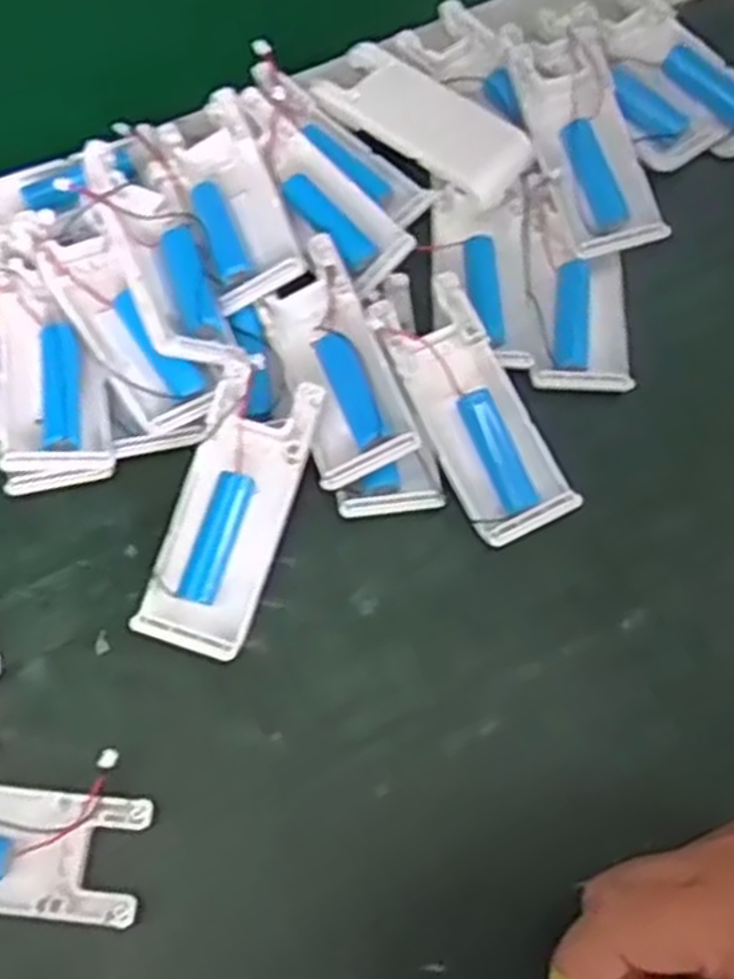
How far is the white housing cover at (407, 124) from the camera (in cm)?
43.3
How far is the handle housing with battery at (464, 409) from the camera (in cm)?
37.5
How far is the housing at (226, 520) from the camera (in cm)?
35.6
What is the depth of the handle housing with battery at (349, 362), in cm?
37.4
